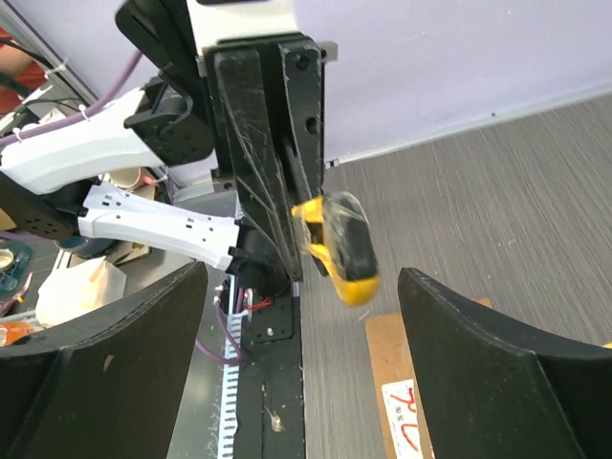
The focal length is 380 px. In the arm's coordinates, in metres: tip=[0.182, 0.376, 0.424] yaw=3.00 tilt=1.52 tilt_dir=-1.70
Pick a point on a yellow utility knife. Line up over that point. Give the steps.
Yellow utility knife: at (332, 227)
Going straight down, the gripper lands at: (391, 417)
Error right in the picture ≈ 0.023 m (as if seen from straight overhead; perspective puts the point's pixel left of the landing spot)
Error up in the picture ≈ -0.011 m (as if seen from straight overhead; perspective puts the point's pixel above the landing spot)
Picture right, in the arm's axes = (cos(yaw), sin(yaw)) = (cos(3.00), sin(3.00)) = (-0.990, 0.141)
Picture up, in the arm's axes = (-sin(yaw), cos(yaw)) = (-0.141, -0.990)
Move = error right × picture right + error up × picture up = 0.023 × (-0.990, 0.141) + (-0.011) × (-0.141, -0.990) = (-0.021, 0.014) m
Target = tip + move = (0.182, 0.376) + (-0.021, 0.014) = (0.161, 0.390) m
Length of the move = √((-0.021)² + 0.014²) = 0.025 m
Lined up already (within 0.02 m)? 0.025 ≥ 0.02, so no
